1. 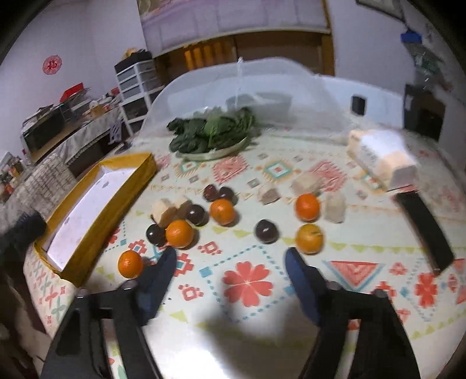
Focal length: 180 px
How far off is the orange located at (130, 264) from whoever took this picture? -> approximately 18.0 centimetres
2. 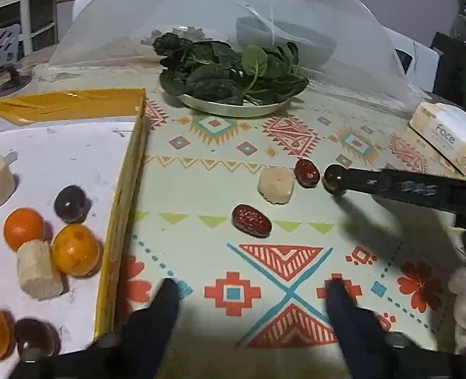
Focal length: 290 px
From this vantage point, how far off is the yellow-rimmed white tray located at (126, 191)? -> approximately 19.2 centimetres
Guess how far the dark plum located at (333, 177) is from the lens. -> approximately 25.6 centimetres
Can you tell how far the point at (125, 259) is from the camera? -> approximately 18.7 centimetres
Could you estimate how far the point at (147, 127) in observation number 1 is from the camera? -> approximately 54.7 centimetres
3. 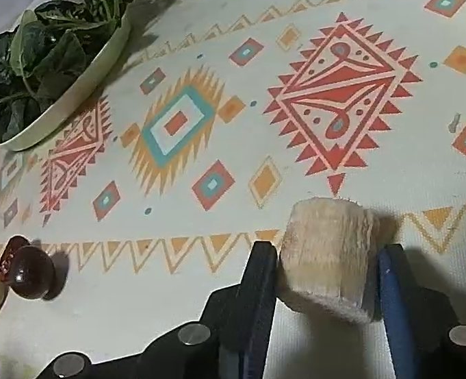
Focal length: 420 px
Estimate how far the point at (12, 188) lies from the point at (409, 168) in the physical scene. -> approximately 28.8 centimetres
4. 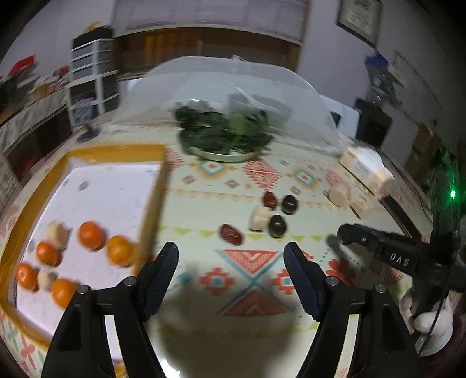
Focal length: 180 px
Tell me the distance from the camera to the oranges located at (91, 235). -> approximately 15.4 centimetres
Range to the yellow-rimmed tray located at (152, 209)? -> approximately 19.0 centimetres
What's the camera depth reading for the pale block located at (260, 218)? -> approximately 21.3 centimetres
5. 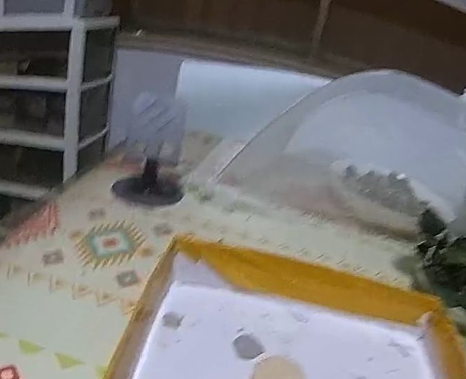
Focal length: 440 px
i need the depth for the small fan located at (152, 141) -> approximately 46.0 centimetres
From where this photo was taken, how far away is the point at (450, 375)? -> approximately 27.4 centimetres
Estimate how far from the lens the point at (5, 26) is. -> approximately 123.8 centimetres
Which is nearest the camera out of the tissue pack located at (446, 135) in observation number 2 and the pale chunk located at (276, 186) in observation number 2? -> the pale chunk
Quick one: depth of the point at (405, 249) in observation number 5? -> approximately 50.1 centimetres
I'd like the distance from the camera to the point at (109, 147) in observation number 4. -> approximately 26.1 centimetres
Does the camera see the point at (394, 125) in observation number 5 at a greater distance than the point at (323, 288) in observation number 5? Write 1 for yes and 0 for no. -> 1
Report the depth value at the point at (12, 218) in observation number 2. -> approximately 15.8 centimetres
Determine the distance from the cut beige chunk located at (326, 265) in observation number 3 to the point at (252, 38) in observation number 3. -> approximately 16.9 centimetres
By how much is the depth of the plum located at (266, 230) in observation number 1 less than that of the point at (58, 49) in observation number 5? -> 106.9 centimetres
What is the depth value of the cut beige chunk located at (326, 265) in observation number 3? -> approximately 10.8 centimetres
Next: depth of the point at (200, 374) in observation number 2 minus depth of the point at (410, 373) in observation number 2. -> approximately 8.4 centimetres
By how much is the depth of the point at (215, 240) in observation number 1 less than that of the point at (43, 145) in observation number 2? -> 3.6 centimetres
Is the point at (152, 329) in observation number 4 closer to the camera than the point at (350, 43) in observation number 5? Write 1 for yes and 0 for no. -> 1
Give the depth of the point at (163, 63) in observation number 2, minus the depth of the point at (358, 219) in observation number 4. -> 8.0 centimetres
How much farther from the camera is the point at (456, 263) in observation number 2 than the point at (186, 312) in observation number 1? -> 6.1 centimetres
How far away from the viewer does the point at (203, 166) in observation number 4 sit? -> approximately 31.9 centimetres
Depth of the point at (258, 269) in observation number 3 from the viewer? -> approximately 10.8 centimetres
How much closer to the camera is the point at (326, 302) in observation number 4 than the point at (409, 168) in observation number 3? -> 7.9 centimetres
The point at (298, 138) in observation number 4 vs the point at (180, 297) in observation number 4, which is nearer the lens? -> the point at (180, 297) in observation number 4
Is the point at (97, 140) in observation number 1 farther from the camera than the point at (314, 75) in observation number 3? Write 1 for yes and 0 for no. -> 1
